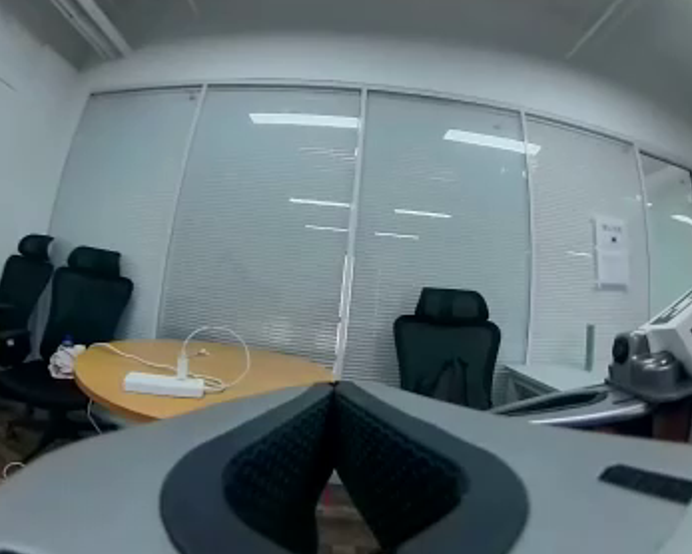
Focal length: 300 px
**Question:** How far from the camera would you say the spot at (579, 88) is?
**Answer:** 1689 millimeters

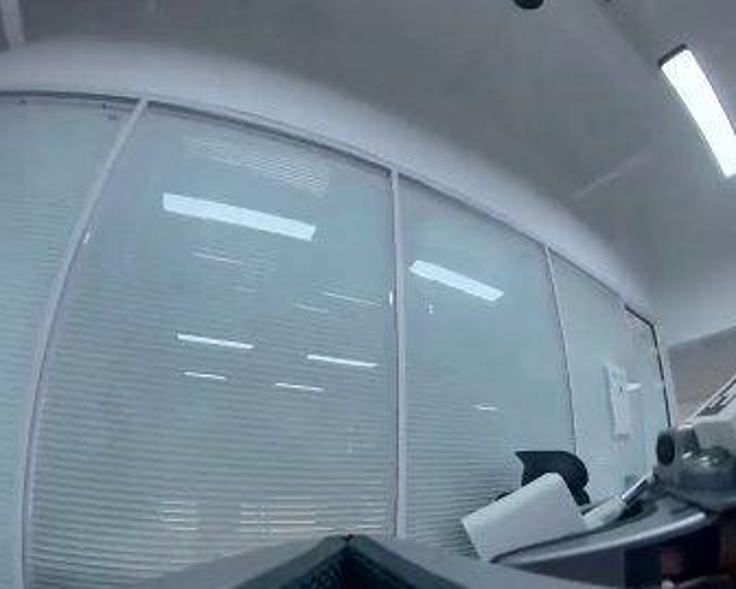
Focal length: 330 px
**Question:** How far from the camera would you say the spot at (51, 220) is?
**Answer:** 775 millimeters

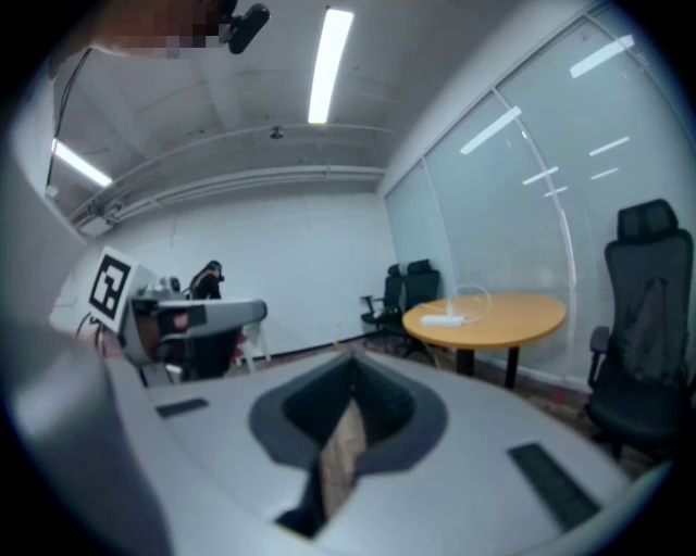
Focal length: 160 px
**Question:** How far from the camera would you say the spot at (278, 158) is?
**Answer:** 2306 millimeters

